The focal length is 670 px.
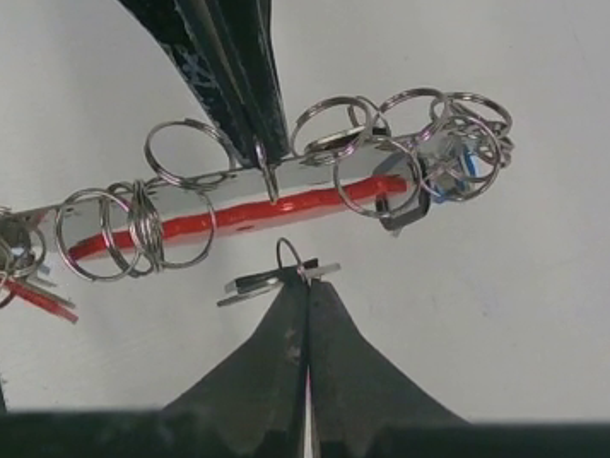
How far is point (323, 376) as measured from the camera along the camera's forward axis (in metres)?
0.094

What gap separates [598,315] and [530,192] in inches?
3.87

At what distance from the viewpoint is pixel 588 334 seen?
1.508 ft

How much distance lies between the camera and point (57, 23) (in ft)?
1.397

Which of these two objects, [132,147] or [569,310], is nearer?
[132,147]

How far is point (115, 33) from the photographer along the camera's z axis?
432 millimetres

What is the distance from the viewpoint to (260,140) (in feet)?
0.505

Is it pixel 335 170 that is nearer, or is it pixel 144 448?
pixel 144 448

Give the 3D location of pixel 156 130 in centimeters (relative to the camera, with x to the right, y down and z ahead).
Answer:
(-9.3, -6.2, 41.8)

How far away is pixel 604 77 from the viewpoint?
1.651 ft

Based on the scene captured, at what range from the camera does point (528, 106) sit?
0.485 m

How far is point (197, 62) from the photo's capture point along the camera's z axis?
0.443 ft

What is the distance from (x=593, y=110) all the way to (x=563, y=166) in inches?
2.17

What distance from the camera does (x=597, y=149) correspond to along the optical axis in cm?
49.0

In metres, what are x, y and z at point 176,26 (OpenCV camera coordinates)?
(-0.025, -0.039, 0.129)

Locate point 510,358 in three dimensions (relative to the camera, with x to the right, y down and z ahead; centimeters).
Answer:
(13.7, 8.6, 44.4)

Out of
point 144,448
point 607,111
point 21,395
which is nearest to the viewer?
point 144,448

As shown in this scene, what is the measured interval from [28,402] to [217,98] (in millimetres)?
306

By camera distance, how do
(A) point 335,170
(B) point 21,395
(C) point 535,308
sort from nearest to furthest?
(A) point 335,170 < (B) point 21,395 < (C) point 535,308

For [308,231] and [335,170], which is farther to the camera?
[308,231]

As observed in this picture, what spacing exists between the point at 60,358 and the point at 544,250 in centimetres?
32.5

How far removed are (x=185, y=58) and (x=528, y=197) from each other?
38.3 centimetres

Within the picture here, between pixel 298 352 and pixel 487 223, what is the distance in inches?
15.00
